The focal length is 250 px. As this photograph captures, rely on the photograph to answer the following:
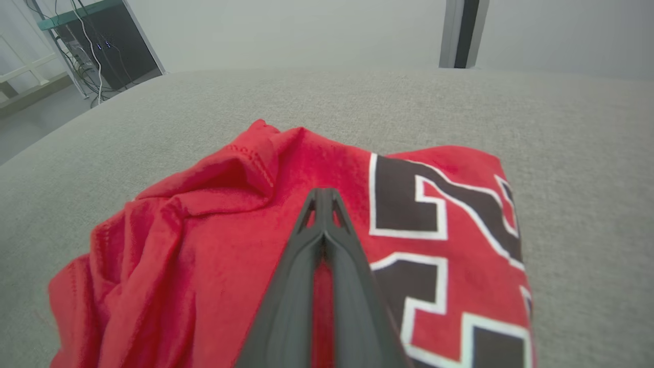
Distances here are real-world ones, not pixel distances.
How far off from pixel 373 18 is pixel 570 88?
0.453 m

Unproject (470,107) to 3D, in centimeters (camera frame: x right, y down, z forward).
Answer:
(12.8, -6.6, 22.0)

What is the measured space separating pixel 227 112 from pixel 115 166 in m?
0.125

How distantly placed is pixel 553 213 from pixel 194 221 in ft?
0.616

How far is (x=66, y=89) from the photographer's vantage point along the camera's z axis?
5.610 feet

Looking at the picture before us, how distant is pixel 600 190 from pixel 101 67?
2062 millimetres

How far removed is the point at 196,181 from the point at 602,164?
24.3 centimetres

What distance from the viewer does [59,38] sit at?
1.298 m

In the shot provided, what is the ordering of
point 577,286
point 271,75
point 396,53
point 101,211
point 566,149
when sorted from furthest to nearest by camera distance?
point 396,53 > point 271,75 > point 101,211 > point 566,149 > point 577,286

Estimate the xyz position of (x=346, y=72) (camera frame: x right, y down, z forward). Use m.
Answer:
(0.028, -0.150, 0.340)

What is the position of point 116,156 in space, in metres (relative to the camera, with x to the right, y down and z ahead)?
(-0.225, -0.027, 0.262)

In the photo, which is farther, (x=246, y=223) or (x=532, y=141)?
(x=532, y=141)

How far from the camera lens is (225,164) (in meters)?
0.122

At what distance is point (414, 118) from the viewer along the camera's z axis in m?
0.218

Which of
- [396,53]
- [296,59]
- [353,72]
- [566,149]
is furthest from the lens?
[296,59]

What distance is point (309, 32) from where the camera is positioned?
0.642 m

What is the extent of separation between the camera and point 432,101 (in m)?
0.237

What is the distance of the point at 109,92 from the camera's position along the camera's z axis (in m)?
1.480

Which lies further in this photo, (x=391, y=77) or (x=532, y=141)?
(x=391, y=77)

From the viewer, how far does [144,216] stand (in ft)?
0.404

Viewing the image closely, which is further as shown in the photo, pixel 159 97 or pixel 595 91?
pixel 159 97

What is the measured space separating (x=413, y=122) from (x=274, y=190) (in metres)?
0.144

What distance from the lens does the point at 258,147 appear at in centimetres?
12.5
